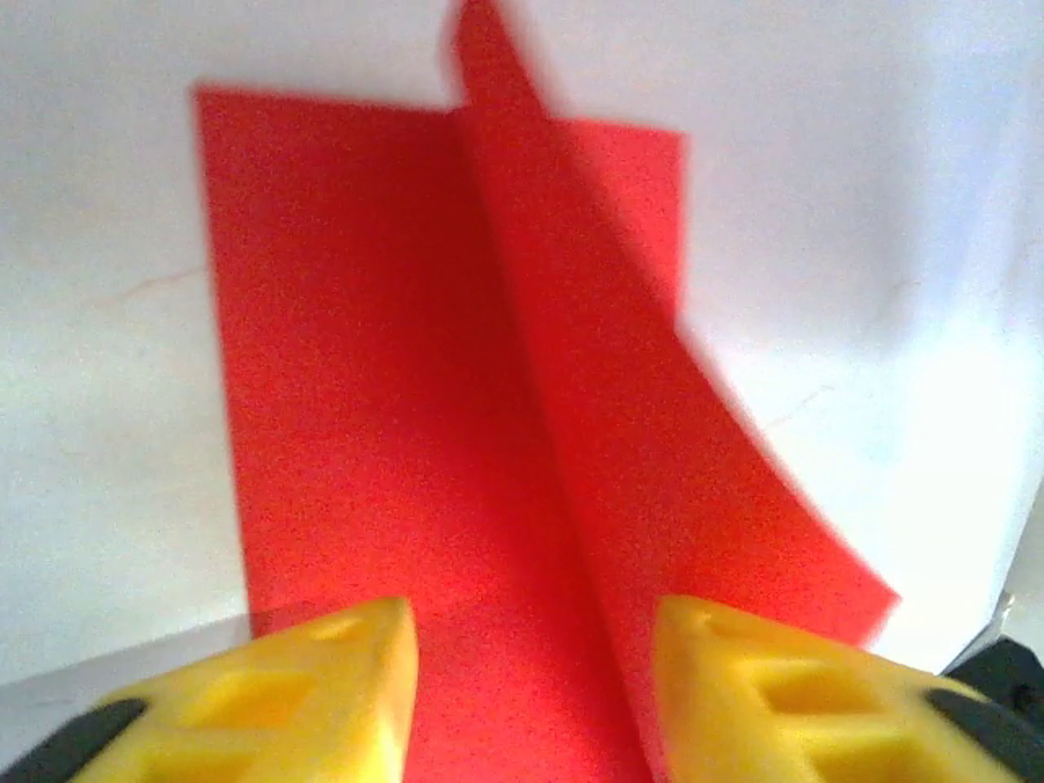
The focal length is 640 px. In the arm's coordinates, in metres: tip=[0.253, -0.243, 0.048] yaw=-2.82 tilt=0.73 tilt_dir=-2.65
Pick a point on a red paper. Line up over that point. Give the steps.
Red paper: pixel (408, 465)
Where the gripper would land: (414, 539)
Error right in the image: about 0.000 m
Error up in the image: about 0.015 m
Image right, in the arm's axes = (cos(yaw), sin(yaw)) = (cos(-2.82), sin(-2.82)) = (-0.949, -0.316)
Image up, in the arm's axes = (-sin(yaw), cos(yaw)) = (0.316, -0.949)
Move = error right * image right + error up * image up = 0.000 * (-0.949, -0.316) + 0.015 * (0.316, -0.949) = (0.005, -0.014) m
Goal = tip + move = (0.253, -0.243) + (0.005, -0.014) = (0.258, -0.257) m
Length of the move = sqrt(0.005^2 + (-0.014)^2) = 0.015 m
Lined up before moving (within 0.02 m)? 0.015 < 0.02, so yes
